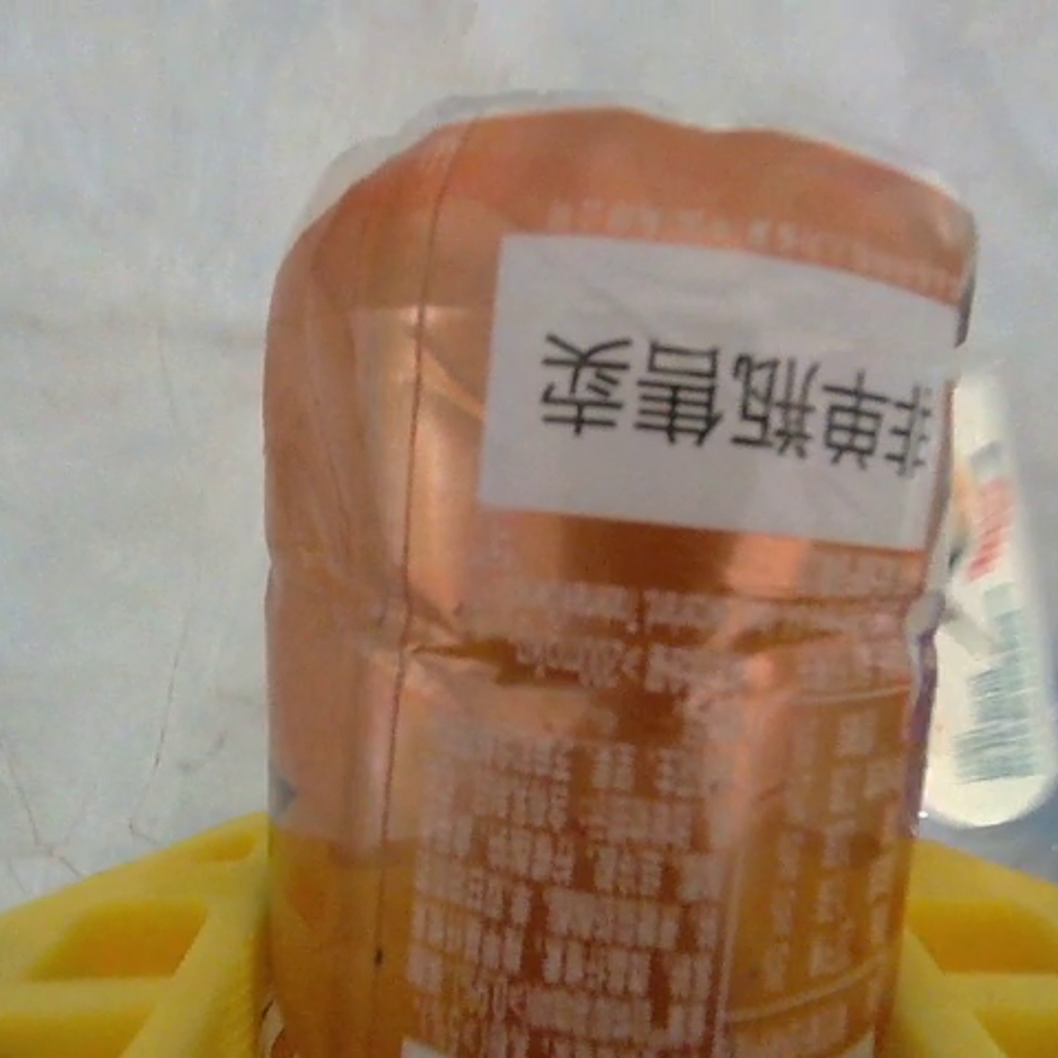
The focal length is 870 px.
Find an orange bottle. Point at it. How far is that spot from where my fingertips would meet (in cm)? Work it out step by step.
Where the fingertips would meet: at (552, 859), depth ~ 9.3 cm
Orange bottle: at (609, 375), depth ~ 5.5 cm
Forward = object depth - fingertip depth = 5.5 - 9.3 = -3.8 cm
Right of the fingertips ~ 0.3 cm
Down from the fingertips ~ -4.5 cm
Total distance = sqrt(forward**2 + right**2 + down**2) = sqrt((-3.8)**2 + 0.3**2 + (-4.5)**2) = 5.9 cm
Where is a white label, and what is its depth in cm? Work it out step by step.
Location: (693, 386)
Opposite edges: (704, 528), (732, 252)
Size in pixels = sqrt((732 - 704)**2 + (528 - 252)**2) = 277 px
True size ~ 1.8 cm
Depth = focal length * true size / size in pixels = 870 * 1.8 / 277 = 5.7 cm
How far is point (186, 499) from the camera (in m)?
0.172
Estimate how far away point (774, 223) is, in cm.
5.6
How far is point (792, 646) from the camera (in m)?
0.056
